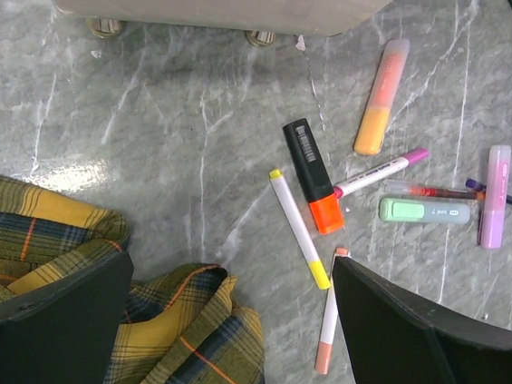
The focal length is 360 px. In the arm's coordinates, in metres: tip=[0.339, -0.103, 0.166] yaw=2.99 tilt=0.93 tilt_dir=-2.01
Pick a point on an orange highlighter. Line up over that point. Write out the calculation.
Orange highlighter: pixel (374, 123)
Spot straight below the gripper: (172, 239)
Gap right in the image ~ 0.185 m
Gap up in the image ~ 0.109 m
Image right, in the arm's axes = (cos(yaw), sin(yaw)) = (cos(2.99), sin(2.99)) = (-0.989, 0.151)
Image up, in the arm's axes = (-sin(yaw), cos(yaw)) = (-0.151, -0.989)
Move = gap right * image right + gap up * image up = 0.185 * (-0.989, 0.151) + 0.109 * (-0.151, -0.989) = (-0.199, -0.080) m
Target = tip + move = (0.339, -0.103) + (-0.199, -0.080) = (0.140, -0.183) m
Length of the move = sqrt((-0.199)**2 + (-0.080)**2) = 0.214 m
Lined up already (within 0.02 m)? 0.214 >= 0.02, so no
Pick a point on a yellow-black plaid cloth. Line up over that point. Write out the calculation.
Yellow-black plaid cloth: pixel (185, 376)
Spot straight below the gripper: (172, 239)
Gap right in the image ~ 0.001 m
Gap up in the image ~ -0.095 m
Image right, in the arm's axes = (cos(yaw), sin(yaw)) = (cos(2.99), sin(2.99)) = (-0.989, 0.151)
Image up, in the arm's axes = (-sin(yaw), cos(yaw)) = (-0.151, -0.989)
Move = gap right * image right + gap up * image up = 0.001 * (-0.989, 0.151) + (-0.095) * (-0.151, -0.989) = (0.013, 0.094) m
Target = tip + move = (0.339, -0.103) + (0.013, 0.094) = (0.352, -0.009) m
Length of the move = sqrt(0.013**2 + 0.094**2) = 0.095 m
Lined up already (within 0.02 m)? 0.095 >= 0.02, so no
